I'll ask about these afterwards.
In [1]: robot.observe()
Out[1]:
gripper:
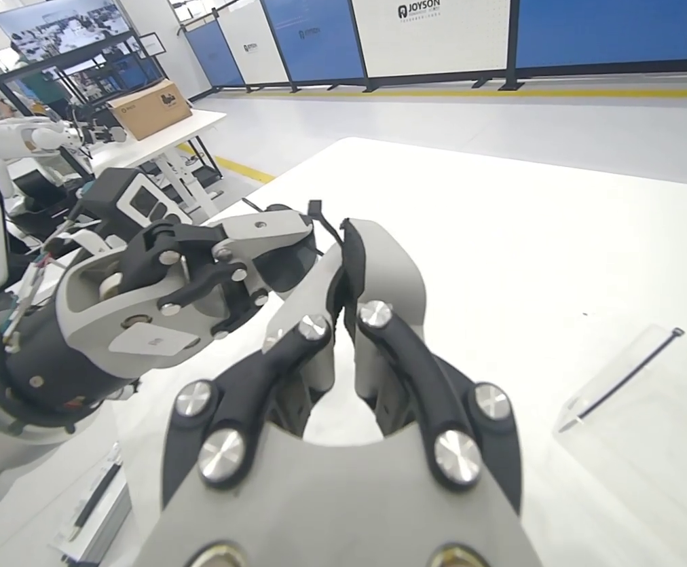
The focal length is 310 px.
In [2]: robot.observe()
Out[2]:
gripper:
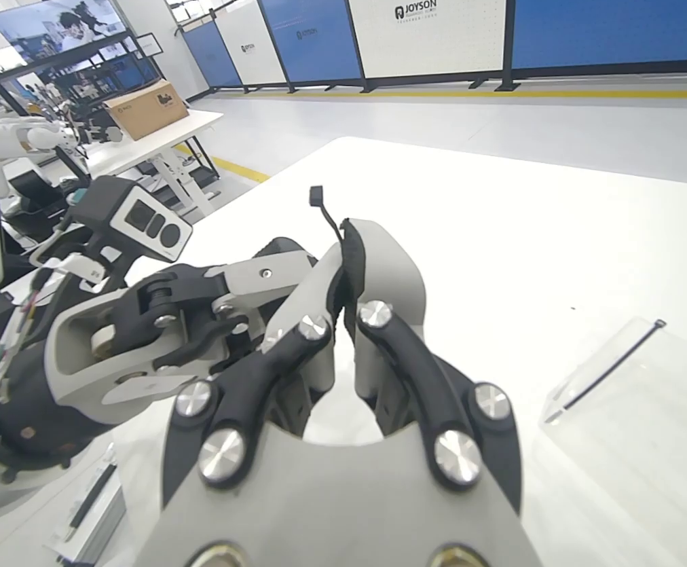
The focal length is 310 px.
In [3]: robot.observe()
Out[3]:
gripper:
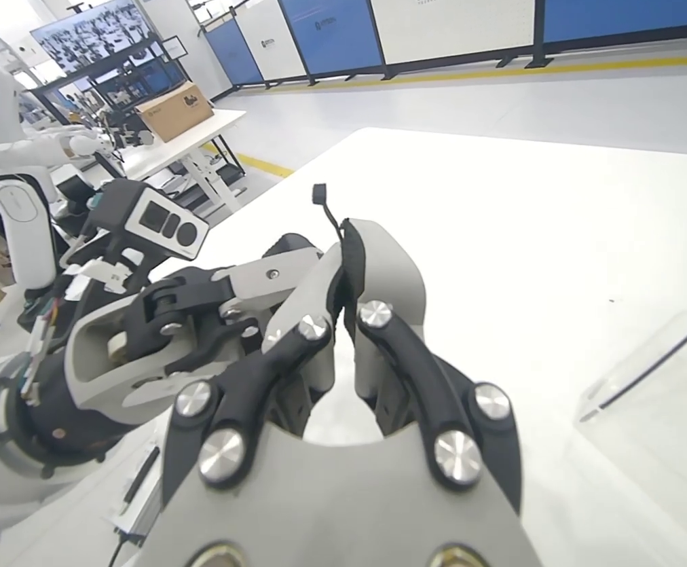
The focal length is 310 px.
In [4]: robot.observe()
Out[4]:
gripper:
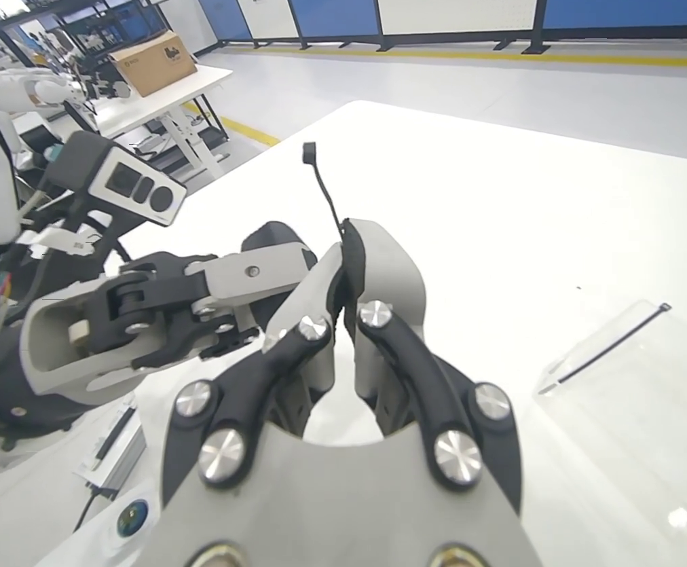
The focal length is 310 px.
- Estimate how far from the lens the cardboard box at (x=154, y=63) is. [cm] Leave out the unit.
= 131.0
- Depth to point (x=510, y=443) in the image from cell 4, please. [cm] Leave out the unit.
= 6.7
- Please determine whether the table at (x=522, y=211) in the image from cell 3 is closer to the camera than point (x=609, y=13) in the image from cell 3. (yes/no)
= Yes.
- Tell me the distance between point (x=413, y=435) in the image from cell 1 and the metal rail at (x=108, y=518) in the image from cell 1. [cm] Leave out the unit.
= 114.5
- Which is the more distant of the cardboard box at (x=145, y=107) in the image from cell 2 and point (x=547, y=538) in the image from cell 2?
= cardboard box at (x=145, y=107) in the image from cell 2
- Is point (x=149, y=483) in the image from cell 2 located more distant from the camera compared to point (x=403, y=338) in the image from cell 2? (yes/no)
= Yes.
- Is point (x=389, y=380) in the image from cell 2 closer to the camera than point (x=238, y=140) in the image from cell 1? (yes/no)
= Yes.
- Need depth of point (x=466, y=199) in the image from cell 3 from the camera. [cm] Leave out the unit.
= 37.4
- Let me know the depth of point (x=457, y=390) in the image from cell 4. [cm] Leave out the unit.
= 7.7
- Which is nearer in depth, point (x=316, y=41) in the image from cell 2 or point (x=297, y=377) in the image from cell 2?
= point (x=297, y=377) in the image from cell 2
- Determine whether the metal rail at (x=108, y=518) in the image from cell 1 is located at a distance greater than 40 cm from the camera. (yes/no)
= Yes.
